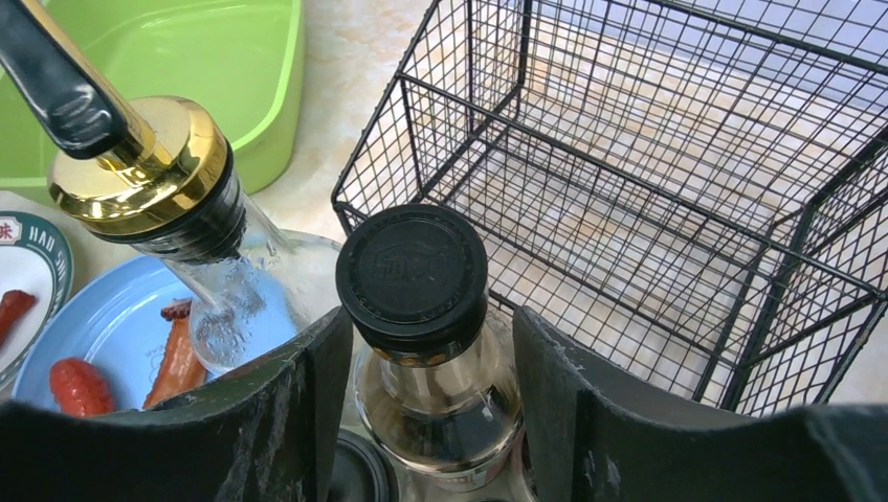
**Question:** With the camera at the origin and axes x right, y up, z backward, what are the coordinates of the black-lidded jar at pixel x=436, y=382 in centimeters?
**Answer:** (-0.2, -3.4, -11.9)

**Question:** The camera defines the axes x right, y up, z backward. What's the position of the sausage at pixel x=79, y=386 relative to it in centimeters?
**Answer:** (-25.6, -9.3, -31.3)

